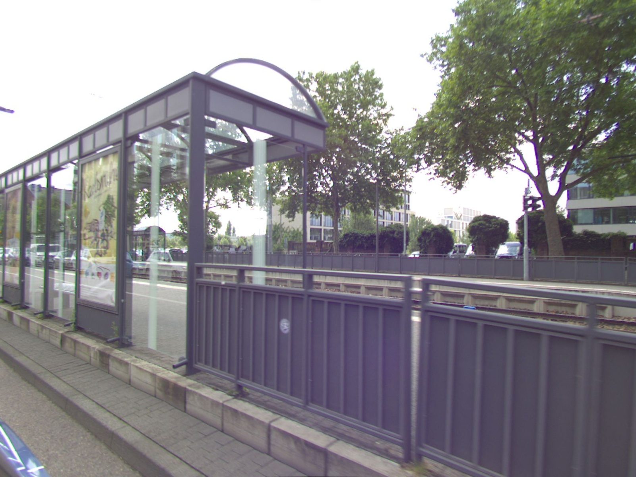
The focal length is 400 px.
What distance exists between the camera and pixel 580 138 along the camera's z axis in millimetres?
20824

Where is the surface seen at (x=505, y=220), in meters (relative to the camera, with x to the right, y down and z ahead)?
(15.90, -1.48, 33.66)

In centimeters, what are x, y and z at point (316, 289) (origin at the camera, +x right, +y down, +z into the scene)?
(-7, 206, 1661)

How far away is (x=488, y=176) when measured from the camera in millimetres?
31826

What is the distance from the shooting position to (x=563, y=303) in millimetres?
10691

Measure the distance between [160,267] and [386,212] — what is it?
110ft

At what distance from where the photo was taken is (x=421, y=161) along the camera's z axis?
24127 millimetres

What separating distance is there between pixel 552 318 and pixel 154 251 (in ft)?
33.0

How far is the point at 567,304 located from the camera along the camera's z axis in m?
10.6

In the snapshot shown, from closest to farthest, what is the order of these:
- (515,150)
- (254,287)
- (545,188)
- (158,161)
1. (158,161)
2. (254,287)
3. (545,188)
4. (515,150)

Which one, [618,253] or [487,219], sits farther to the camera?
[487,219]

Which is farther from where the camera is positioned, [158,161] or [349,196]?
[349,196]

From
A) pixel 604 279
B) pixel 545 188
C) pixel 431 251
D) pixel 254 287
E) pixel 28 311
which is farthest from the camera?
pixel 431 251

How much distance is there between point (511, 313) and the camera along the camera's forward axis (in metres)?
10.8

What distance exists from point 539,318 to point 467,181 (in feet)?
56.8

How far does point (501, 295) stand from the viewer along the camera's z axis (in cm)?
1187

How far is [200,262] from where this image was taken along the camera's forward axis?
3.38 meters

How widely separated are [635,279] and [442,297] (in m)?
6.48

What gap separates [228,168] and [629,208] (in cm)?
6596

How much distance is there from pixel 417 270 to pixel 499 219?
19496 mm

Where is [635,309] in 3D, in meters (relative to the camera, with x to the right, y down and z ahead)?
(7.83, 1.70, 9.80)

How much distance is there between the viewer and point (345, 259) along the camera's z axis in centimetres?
4106

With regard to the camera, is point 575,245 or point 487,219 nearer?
point 575,245
